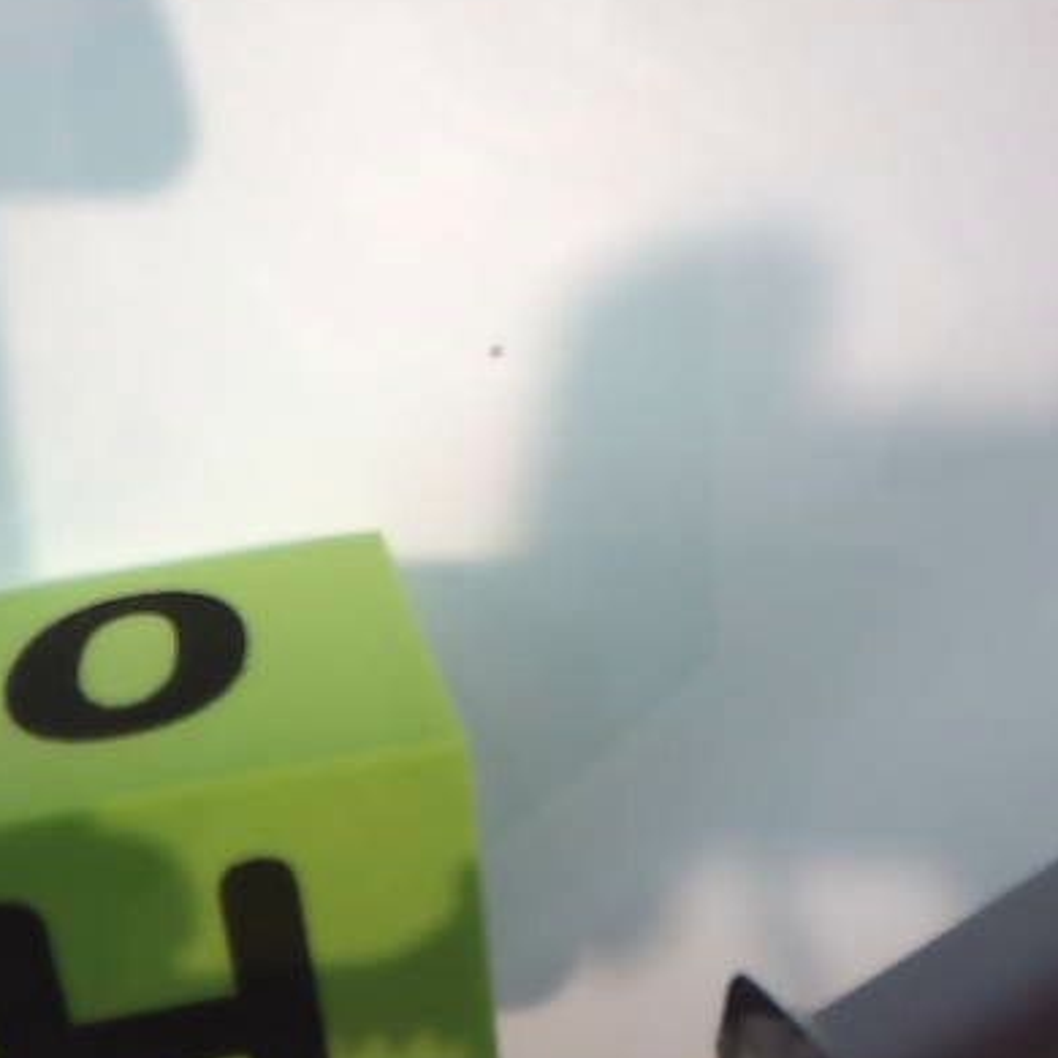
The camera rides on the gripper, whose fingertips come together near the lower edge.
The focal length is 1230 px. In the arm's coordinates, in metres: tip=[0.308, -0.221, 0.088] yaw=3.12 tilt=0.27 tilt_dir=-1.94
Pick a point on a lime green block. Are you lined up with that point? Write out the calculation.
Lime green block: pixel (150, 855)
Where the gripper would land: (237, 970)
Gap right in the image ~ -0.006 m
Gap up in the image ~ 0.011 m
Image right, in the arm's axes = (cos(yaw), sin(yaw)) = (cos(3.12), sin(3.12)) = (-1.000, 0.022)
Image up, in the arm's axes = (-sin(yaw), cos(yaw)) = (-0.022, -1.000)
Move = gap right * image right + gap up * image up = -0.006 * (-1.000, 0.022) + 0.011 * (-0.022, -1.000) = (0.006, -0.011) m
Goal = tip + move = (0.308, -0.221) + (0.006, -0.011) = (0.314, -0.232) m
Length of the move = sqrt(0.006**2 + (-0.011)**2) = 0.013 m
Lined up (within 0.02 m)? 0.013 < 0.02, so yes
